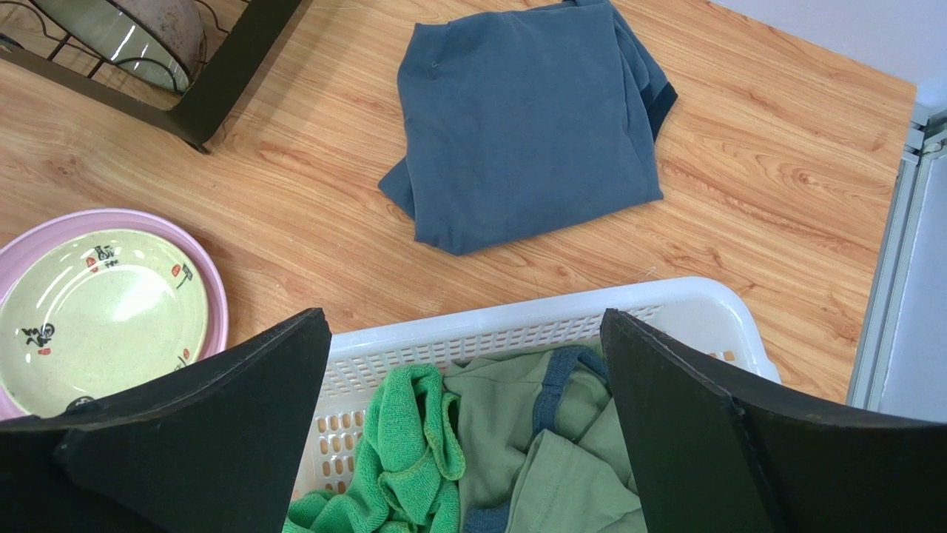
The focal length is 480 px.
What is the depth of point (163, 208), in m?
0.403
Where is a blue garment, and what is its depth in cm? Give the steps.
Pixel: (537, 93)
Endpoints: (407, 144), (676, 97)
Apparent size = √((676 − 407)² + (144 − 97)²) = 273 px
Real size ≈ 25.3 cm
Distance = focal length × real size ÷ apparent size = 480 × 25.3 ÷ 273 = 44.5 cm
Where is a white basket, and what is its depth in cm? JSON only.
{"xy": [689, 306], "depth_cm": 31.3}
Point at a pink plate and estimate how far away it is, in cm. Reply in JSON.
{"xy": [74, 224], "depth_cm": 36.9}
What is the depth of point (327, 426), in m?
0.364
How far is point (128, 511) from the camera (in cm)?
6.5
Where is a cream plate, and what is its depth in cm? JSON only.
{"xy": [103, 312], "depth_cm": 37.2}
